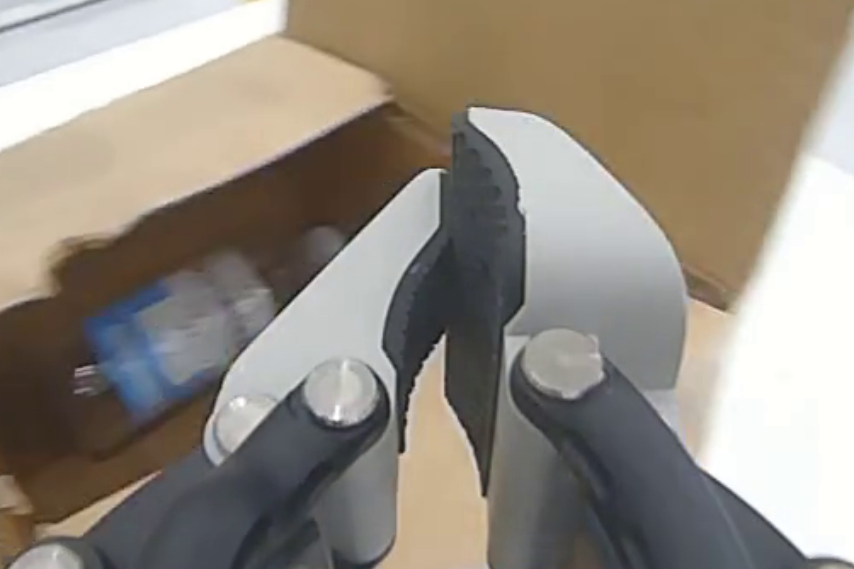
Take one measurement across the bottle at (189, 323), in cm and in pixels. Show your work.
Actual size ≈ 17.1 cm
Endpoints: (70, 404), (332, 229)
Apparent size = √((332 - 70)² + (404 - 229)²) = 315 px
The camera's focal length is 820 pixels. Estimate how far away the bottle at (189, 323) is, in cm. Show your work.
Distance = focal length × actual size / apparent size = 820 × 17.1 / 315 = 44.5 cm
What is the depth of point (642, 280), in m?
0.10
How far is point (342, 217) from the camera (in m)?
0.49
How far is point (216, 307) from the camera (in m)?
0.45
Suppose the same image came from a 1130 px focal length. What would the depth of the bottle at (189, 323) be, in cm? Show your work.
Distance = focal length × actual size / apparent size = 1130 × 17.1 / 315 = 61.3 cm
